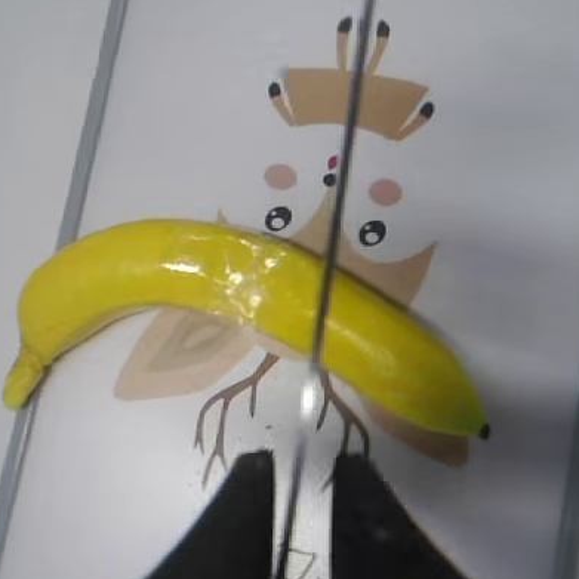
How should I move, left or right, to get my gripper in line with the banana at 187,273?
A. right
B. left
B.
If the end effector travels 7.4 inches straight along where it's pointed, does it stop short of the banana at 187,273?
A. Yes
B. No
B.
